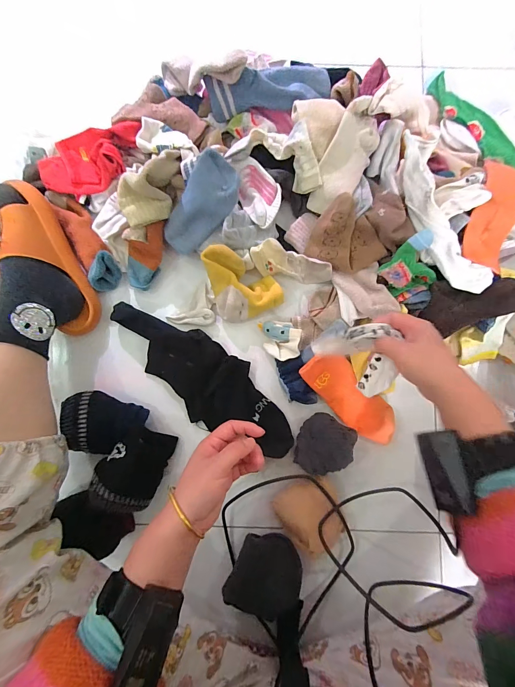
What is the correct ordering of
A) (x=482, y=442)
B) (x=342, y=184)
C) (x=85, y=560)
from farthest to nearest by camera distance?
(x=342, y=184)
(x=85, y=560)
(x=482, y=442)

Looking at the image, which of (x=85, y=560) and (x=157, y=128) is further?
(x=157, y=128)

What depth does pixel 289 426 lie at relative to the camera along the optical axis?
480 millimetres

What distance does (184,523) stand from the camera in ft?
0.958

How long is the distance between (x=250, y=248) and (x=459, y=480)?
381mm

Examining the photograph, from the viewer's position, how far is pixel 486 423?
28.2cm

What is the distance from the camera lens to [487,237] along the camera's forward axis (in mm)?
469

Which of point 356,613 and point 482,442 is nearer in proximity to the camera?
point 482,442

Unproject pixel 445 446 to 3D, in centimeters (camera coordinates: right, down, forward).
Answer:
(17.0, 9.2, 27.5)

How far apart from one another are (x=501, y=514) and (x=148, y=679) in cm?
29.9

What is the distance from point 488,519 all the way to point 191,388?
0.381 meters

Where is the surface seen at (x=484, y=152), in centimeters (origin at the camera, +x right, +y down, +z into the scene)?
(38.9, -32.7, 52.2)

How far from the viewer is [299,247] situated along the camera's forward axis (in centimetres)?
49.6

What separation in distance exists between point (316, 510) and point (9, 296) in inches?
20.14

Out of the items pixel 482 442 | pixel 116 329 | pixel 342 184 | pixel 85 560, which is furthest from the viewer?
pixel 116 329

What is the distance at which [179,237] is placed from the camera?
48.2 cm

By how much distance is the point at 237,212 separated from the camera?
477 millimetres

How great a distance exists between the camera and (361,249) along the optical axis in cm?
46.8

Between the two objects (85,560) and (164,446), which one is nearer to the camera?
(85,560)

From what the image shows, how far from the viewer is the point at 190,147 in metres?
0.476

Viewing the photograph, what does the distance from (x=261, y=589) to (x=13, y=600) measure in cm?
28.6

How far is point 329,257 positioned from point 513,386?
0.355 m

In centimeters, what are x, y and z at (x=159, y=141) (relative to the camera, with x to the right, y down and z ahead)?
(-15.5, -31.8, 48.1)
